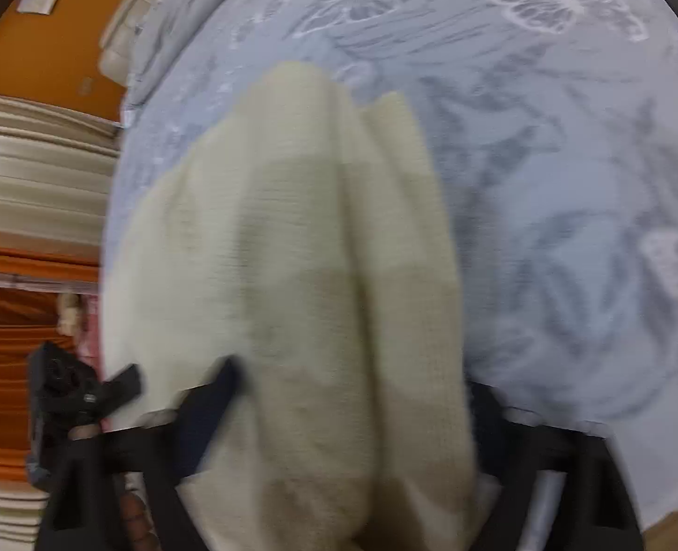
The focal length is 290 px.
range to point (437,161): 12 cm.
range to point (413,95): 13 cm.
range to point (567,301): 8 cm.
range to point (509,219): 10 cm.
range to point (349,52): 16 cm.
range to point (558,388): 8 cm.
